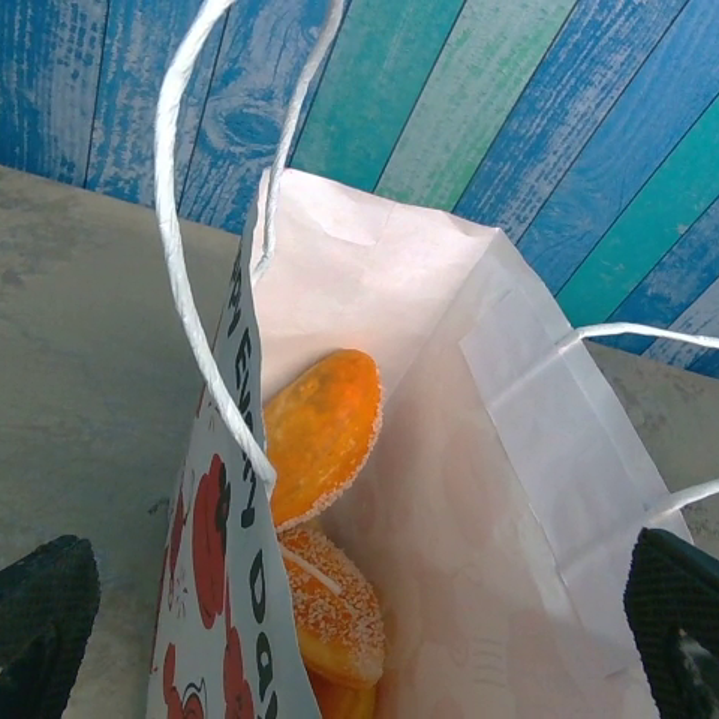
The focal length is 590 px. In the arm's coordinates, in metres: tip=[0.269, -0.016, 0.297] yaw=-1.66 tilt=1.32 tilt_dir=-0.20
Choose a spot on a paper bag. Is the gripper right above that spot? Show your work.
Paper bag: pixel (490, 517)
Going straight down, the gripper lands at: (297, 639)
Offset right in the picture ~ 0.100 m
Offset up in the picture ~ 0.089 m
Picture right, in the arm's axes = (cos(yaw), sin(yaw)) = (cos(-1.66), sin(-1.66)) = (-0.089, -0.996)
Picture up, in the arm's axes = (-sin(yaw), cos(yaw)) = (0.996, -0.089)
Move = offset right * picture right + offset up * picture up = 0.100 * (-0.089, -0.996) + 0.089 * (0.996, -0.089) = (0.080, -0.108) m
Target = tip + move = (0.269, -0.016) + (0.080, -0.108) = (0.349, -0.124) m
Length of the move = sqrt(0.080**2 + (-0.108)**2) = 0.134 m
Lined up (within 0.02 m)? 0.134 >= 0.02, so no
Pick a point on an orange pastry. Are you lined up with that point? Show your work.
Orange pastry: pixel (322, 420)
Going straight down, the gripper lands at: (297, 639)
Offset right in the picture ~ 0.032 m
Offset up in the picture ~ 0.144 m
Picture right, in the arm's axes = (cos(yaw), sin(yaw)) = (cos(-1.66), sin(-1.66)) = (-0.089, -0.996)
Picture up, in the arm's axes = (-sin(yaw), cos(yaw)) = (0.996, -0.089)
Move = offset right * picture right + offset up * picture up = 0.032 * (-0.089, -0.996) + 0.144 * (0.996, -0.089) = (0.141, -0.045) m
Target = tip + move = (0.269, -0.016) + (0.141, -0.045) = (0.410, -0.061) m
Length of the move = sqrt(0.141**2 + (-0.045)**2) = 0.148 m
Lined up (within 0.02 m)? 0.148 >= 0.02, so no
